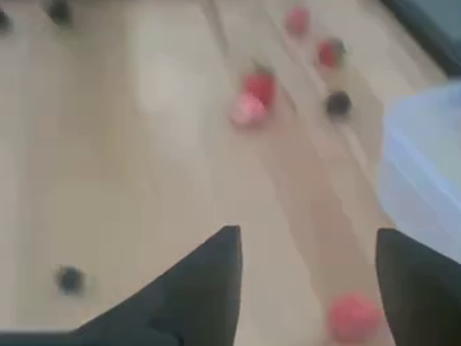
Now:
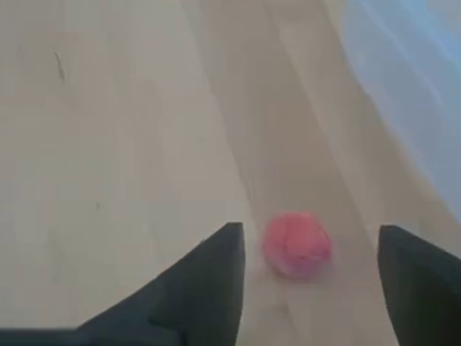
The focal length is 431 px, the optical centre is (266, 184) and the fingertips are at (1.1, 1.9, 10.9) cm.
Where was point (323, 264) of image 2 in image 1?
[373, 332]
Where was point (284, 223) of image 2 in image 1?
[341, 303]
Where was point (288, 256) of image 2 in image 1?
[345, 327]
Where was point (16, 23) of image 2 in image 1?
[146, 157]
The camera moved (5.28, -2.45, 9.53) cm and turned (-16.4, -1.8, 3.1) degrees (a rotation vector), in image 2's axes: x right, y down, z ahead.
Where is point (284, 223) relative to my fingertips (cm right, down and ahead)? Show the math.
Same point in image 1: (341, 303)
Lens distortion: small
Without the rotation = (341, 303) rotated by (16.4, 1.8, -3.1) degrees = (355, 173)
Shift in x = 355 - 284 = 71 px
Pixels from centre = 355 - 266 = 89 px
Depth = (focal length * move right - pixels from centre * move ahead) / shift = (431 * 5.28 - 89 * 9.53) / 71 = (2275.68 - 848.17) / 71 = 1427.51 / 71 = 20.1 cm
Right of the camera = (x - centre x) * depth / focal length = (284 - 266) * 20.1 / 431 = 0.8 cm
Down from the camera = (y - centre y) * depth / focal length = (223 - 184) * 20.1 / 431 = 1.8 cm
From the fingertips = (right, down, depth) - fingertips = (0.8, 1.8, 20.1) - (1.1, 1.9, 10.9) = (-0.3, -0.1, 9.2) cm
Would closing now pinch that exact spot? no
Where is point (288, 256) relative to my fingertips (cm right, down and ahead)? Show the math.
Same point in image 1: (345, 327)
Lens distortion: small
Without the rotation = (345, 327) rotated by (16.4, 1.8, -3.1) degrees = (359, 195)
Shift in x = 359 - 288 = 71 px
Pixels from centre = 359 - 266 = 93 px
Depth = (focal length * move right - pixels from centre * move ahead) / shift = (431 * 5.28 - 93 * 9.53) / 71 = (2275.68 - 886.29) / 71 = 1389.39 / 71 = 19.6 cm
Right of the camera = (x - centre x) * depth / focal length = (288 - 266) * 19.6 / 431 = 1.0 cm
Down from the camera = (y - centre y) * depth / focal length = (256 - 184) * 19.6 / 431 = 3.3 cm
From the fingertips = (right, down, depth) - fingertips = (1.0, 3.3, 19.6) - (1.1, 1.9, 10.9) = (-0.1, 1.4, 8.7) cm
Would closing now pinch that exact spot? no
